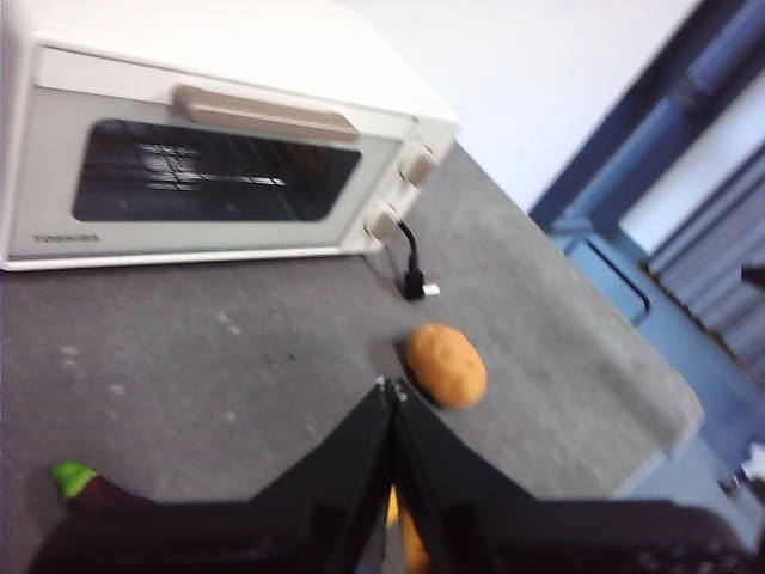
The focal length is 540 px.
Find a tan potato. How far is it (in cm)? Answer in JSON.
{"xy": [447, 365], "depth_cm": 50.9}
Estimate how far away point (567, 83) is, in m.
1.38
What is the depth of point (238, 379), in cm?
44.2
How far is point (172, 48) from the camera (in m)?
0.34
